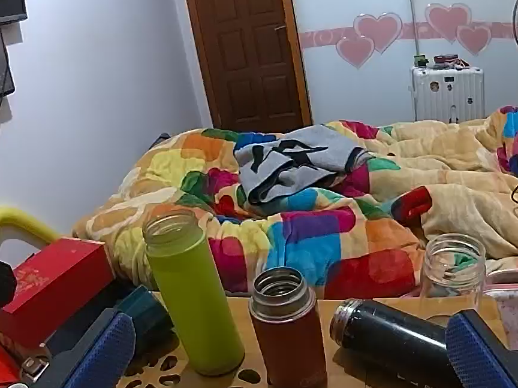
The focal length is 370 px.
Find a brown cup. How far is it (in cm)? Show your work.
Location: (283, 311)
Endpoints: (257, 337), (320, 324)
Size in the image = √((320 - 257)² + (337 - 324)²) = 64 px
Real size ≈ 5.7 cm
Distance = focal length · real size / size in the image = 370 · 5.7 / 64 = 33.0 cm
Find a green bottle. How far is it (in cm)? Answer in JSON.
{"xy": [177, 246], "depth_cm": 31.9}
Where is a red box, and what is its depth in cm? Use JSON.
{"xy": [67, 273], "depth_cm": 62.6}
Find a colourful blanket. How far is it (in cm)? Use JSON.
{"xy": [354, 216], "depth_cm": 71.7}
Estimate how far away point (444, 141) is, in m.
1.062
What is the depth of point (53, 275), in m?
0.610
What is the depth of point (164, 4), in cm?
244.7
